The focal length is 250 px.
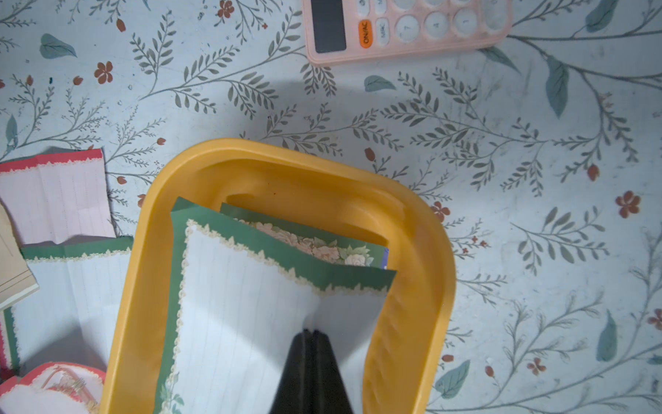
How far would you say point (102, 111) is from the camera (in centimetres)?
18.4

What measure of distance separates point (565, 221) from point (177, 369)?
268mm

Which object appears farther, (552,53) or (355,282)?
(552,53)

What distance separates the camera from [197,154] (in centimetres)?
12.2

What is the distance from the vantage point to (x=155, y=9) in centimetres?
18.2

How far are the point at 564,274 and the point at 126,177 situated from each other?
1.112 ft

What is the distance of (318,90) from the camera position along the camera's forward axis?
0.606 ft

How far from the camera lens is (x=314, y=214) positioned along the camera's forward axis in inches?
7.19

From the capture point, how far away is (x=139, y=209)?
0.615 feet

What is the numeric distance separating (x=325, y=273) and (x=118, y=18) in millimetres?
246

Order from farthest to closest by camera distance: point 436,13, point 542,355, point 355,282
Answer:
point 542,355 → point 436,13 → point 355,282

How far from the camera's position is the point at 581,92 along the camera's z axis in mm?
186

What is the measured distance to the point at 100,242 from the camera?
0.185m

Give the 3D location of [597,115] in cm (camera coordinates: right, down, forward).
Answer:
(18.6, -6.0, 18.7)

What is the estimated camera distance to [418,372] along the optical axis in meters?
0.129

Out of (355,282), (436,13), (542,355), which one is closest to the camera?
(355,282)

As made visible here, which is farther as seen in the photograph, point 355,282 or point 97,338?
point 97,338

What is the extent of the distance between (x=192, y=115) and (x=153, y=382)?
0.572 feet

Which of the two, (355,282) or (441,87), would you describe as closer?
(355,282)

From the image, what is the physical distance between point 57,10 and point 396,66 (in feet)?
0.881

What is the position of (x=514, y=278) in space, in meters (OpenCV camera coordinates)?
(0.134, 0.049, 0.191)

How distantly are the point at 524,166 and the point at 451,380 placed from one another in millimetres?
157

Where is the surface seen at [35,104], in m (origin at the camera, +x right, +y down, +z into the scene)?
(-0.241, -0.077, 0.184)
